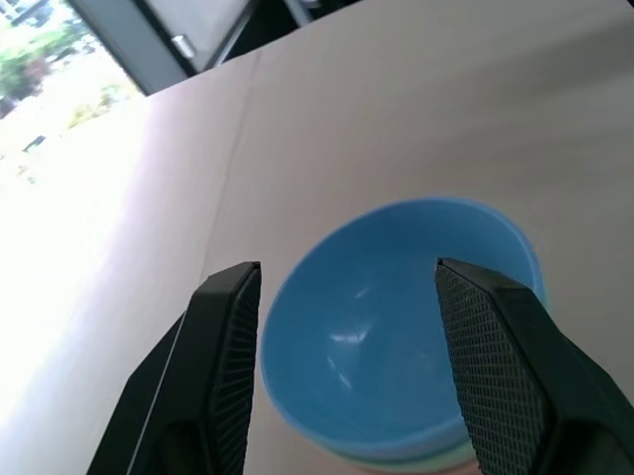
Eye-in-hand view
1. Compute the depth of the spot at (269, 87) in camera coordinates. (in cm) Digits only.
55.1
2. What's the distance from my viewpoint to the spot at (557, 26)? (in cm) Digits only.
37.7
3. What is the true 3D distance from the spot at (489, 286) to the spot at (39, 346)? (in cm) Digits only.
48.6
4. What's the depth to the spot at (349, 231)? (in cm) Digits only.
24.8
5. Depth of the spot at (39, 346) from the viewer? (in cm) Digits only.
44.7
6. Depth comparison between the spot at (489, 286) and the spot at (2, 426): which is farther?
spot at (2, 426)
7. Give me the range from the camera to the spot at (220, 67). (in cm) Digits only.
67.0
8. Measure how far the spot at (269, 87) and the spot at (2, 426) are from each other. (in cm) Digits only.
43.6
